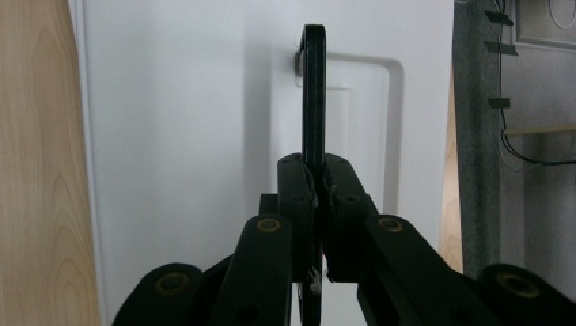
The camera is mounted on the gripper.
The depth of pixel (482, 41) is 126.0 centimeters.
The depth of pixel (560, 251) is 147.0 centimeters.
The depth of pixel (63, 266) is 26.0 centimeters.
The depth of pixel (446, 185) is 40.6 centimeters.
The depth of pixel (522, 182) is 136.5 centimeters.
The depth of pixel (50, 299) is 25.8 centimeters.
